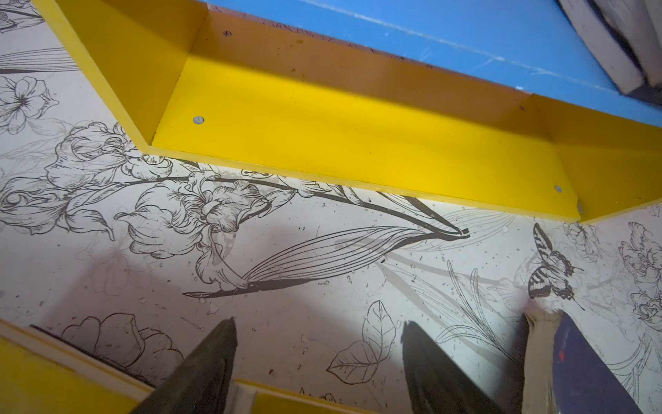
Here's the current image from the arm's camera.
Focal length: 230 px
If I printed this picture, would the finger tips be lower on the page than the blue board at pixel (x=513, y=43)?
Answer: Yes
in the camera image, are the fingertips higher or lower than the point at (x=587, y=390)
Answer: Higher
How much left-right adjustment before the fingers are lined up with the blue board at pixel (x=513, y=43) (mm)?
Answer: 113 millimeters right
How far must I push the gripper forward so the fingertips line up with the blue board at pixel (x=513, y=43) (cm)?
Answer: Roughly 9.2 centimeters
